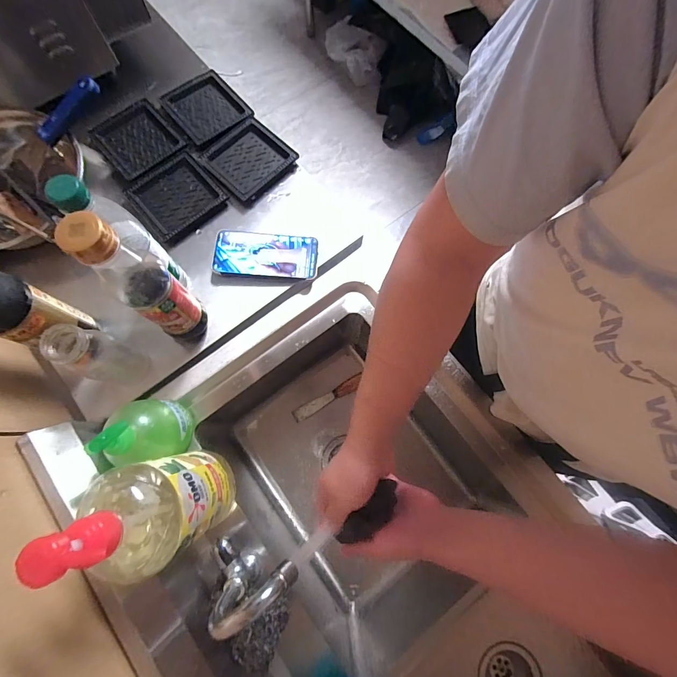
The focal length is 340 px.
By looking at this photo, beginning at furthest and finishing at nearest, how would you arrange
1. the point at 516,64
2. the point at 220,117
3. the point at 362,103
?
the point at 362,103, the point at 220,117, the point at 516,64

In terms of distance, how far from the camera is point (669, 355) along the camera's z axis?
205 mm

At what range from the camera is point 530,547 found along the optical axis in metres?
0.353

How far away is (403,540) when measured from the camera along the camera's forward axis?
403 mm

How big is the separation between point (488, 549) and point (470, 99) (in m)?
0.433

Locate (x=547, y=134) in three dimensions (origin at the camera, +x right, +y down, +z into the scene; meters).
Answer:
(0.121, -0.118, 0.198)

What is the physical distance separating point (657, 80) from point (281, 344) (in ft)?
1.594

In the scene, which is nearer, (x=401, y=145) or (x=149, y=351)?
(x=149, y=351)

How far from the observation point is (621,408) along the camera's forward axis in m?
0.267

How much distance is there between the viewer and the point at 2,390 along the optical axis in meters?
0.449

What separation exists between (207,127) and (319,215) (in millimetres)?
1079

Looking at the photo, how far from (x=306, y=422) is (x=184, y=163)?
21.93 inches

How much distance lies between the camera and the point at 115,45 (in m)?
0.669

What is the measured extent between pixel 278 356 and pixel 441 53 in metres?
1.613

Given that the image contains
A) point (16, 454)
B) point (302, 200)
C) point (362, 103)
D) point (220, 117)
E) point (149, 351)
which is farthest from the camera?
point (362, 103)

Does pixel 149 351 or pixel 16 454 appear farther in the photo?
pixel 149 351

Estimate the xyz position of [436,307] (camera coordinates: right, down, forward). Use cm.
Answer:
(9.4, -3.0, 33.2)

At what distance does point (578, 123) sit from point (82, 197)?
419 mm

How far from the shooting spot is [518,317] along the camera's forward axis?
355 mm

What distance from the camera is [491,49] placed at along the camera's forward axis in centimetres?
26.4

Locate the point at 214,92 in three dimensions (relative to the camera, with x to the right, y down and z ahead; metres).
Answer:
(-0.249, -0.493, 0.688)

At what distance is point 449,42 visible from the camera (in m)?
1.386
